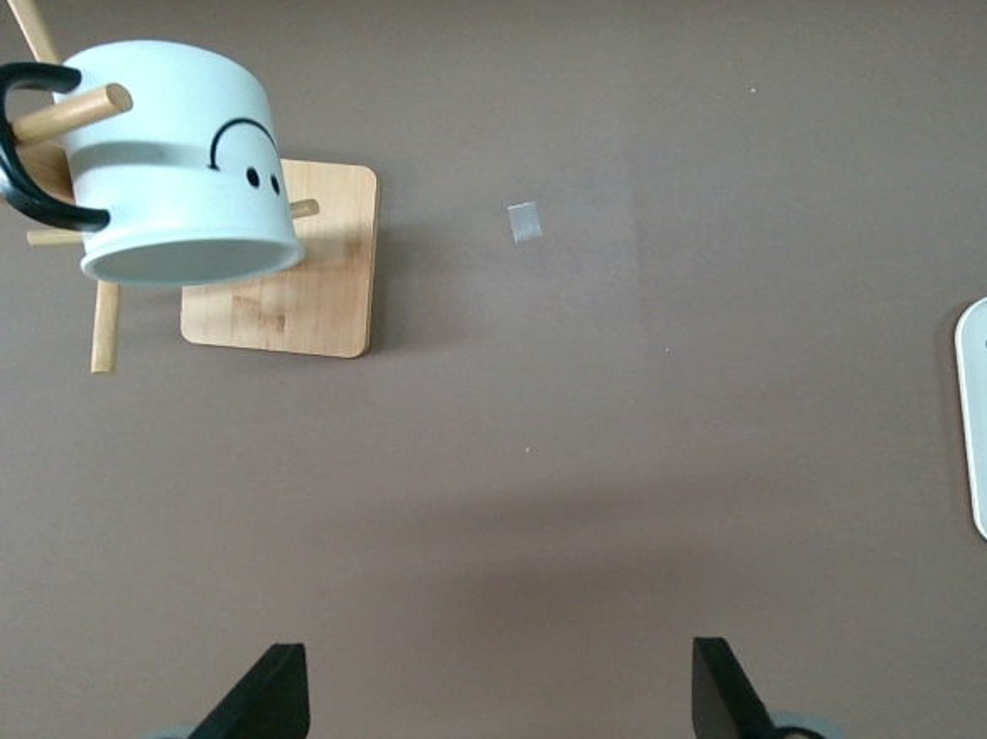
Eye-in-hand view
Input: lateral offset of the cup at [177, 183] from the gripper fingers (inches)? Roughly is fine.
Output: left 5in
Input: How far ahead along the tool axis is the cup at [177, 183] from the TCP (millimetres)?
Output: about 112mm
